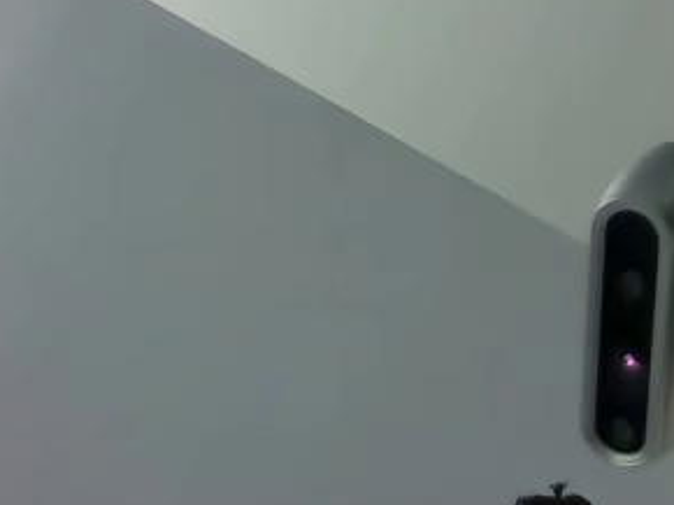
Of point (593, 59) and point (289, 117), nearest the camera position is point (289, 117).
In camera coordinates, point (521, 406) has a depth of 0.832m.
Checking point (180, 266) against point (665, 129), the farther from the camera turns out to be point (665, 129).
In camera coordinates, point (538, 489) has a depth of 0.828m.
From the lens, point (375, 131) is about 0.848m away.
